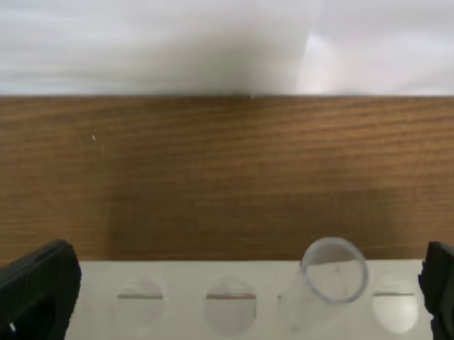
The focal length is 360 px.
How far should you strafe to line up with the test tube?
right by 0.7 inches
Project the fingertip-to-test tube vector onto the approach axis: how long is it?
0.3 inches
